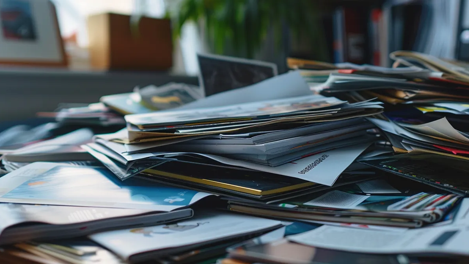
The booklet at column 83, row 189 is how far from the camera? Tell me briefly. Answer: Estimated at 2.2 feet.
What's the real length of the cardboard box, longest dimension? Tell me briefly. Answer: I'd put the cardboard box at 0.8 feet.
